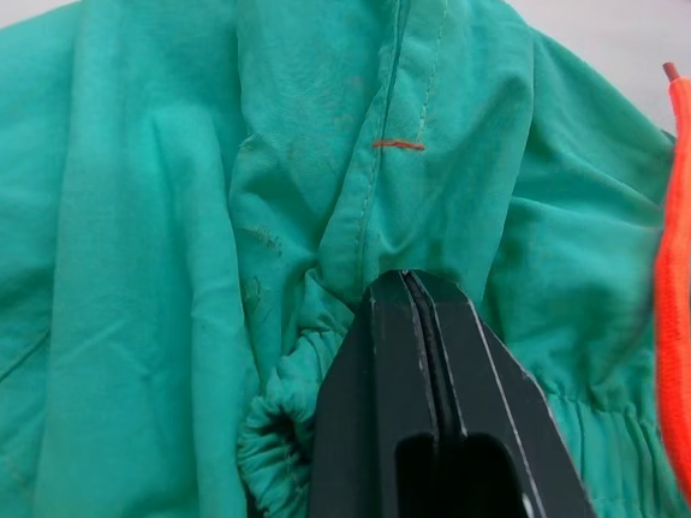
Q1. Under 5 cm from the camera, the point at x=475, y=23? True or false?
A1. False.

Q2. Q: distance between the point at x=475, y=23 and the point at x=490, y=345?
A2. About 7.8 cm.

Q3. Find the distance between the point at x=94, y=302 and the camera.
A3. About 7.6 cm.

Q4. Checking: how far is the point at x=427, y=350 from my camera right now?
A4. About 6.7 cm.

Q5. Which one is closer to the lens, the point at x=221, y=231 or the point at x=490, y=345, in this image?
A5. The point at x=490, y=345.

